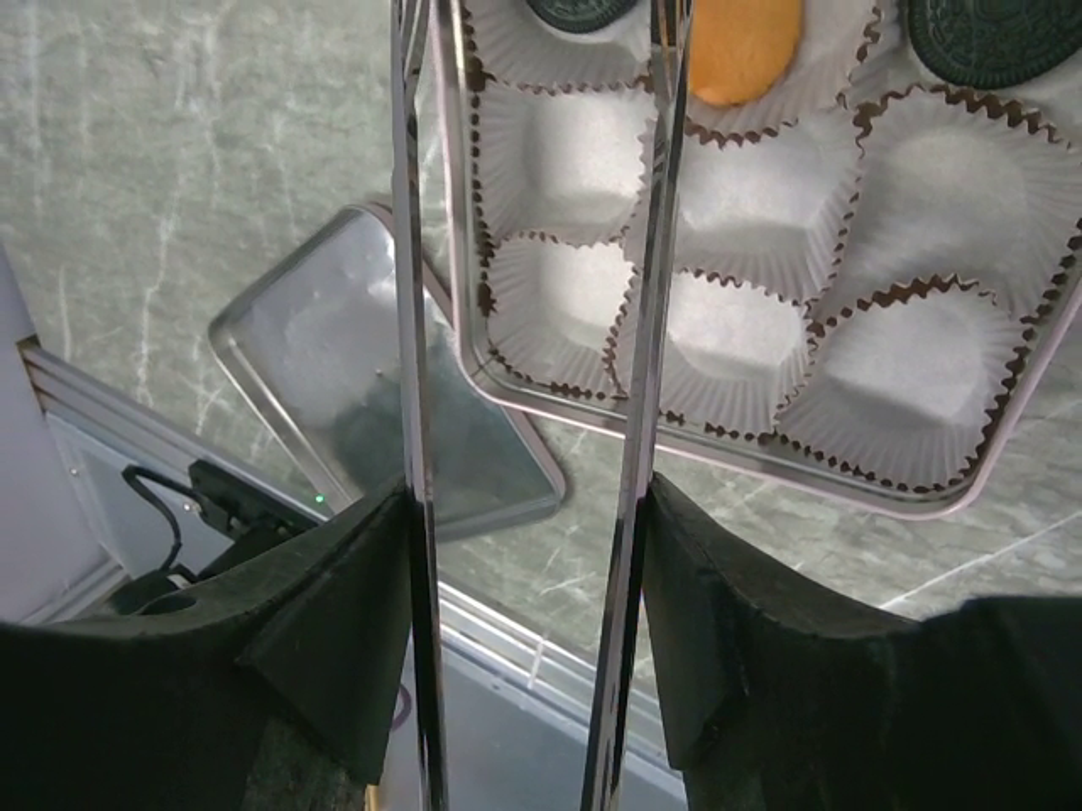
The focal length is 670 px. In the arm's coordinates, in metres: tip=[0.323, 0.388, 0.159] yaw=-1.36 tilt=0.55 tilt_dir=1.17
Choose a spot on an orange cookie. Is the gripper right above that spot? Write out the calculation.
Orange cookie: at (746, 41)
Spot straight below the gripper: (704, 278)
Gap right in the image ≈ 0.009 m
Gap up in the image ≈ 0.081 m
Image right, in the arm's axes = (cos(yaw), sin(yaw)) = (cos(-1.36), sin(-1.36)) = (0.209, -0.978)
Image up, in the arm's axes = (-sin(yaw), cos(yaw)) = (0.978, 0.209)
Move = gap right · image right + gap up · image up = 0.009 · (0.209, -0.978) + 0.081 · (0.978, 0.209) = (0.081, 0.008) m
Goal = tip + move = (0.323, 0.388) + (0.081, 0.008) = (0.404, 0.396) m
Length of the move = √(0.081² + 0.008²) = 0.081 m
Lined up (within 0.02 m)? 0.081 ≥ 0.02, so no
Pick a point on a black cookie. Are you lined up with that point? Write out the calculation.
Black cookie: at (978, 43)
Spot straight below the gripper: (704, 278)
Gap right in the image ≈ 0.067 m
Gap up in the image ≈ 0.083 m
Image right, in the arm's axes = (cos(yaw), sin(yaw)) = (cos(-1.36), sin(-1.36)) = (0.209, -0.978)
Image up, in the arm's axes = (-sin(yaw), cos(yaw)) = (0.978, 0.209)
Move = gap right · image right + gap up · image up = 0.067 · (0.209, -0.978) + 0.083 · (0.978, 0.209) = (0.095, -0.048) m
Goal = tip + move = (0.323, 0.388) + (0.095, -0.048) = (0.418, 0.340) m
Length of the move = √(0.095² + (-0.048)²) = 0.106 m
Lined up (within 0.02 m)? 0.106 ≥ 0.02, so no
